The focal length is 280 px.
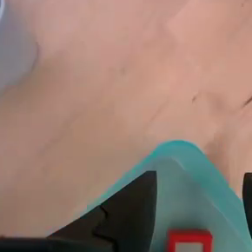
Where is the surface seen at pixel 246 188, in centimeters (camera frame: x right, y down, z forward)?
(4.3, 2.3, 9.5)

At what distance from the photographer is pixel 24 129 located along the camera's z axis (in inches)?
9.14

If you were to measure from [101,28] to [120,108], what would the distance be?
67mm

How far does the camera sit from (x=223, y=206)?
22.6cm

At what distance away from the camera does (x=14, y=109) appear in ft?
0.77

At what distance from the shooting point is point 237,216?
0.738ft

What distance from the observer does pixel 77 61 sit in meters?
0.24

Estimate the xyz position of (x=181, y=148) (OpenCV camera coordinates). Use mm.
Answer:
(46, 18, 230)

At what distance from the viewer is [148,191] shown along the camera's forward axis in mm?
86

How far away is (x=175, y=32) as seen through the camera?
237mm

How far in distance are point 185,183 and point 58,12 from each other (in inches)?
6.76

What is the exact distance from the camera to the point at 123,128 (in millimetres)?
232

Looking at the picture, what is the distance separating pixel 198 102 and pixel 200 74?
0.081ft

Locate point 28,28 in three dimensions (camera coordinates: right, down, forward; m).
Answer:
(-0.074, -0.075, 0.233)

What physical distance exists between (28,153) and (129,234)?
180mm

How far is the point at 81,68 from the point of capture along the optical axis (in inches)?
9.26

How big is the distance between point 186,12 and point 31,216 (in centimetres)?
20.8

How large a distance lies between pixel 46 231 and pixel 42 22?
0.538 ft
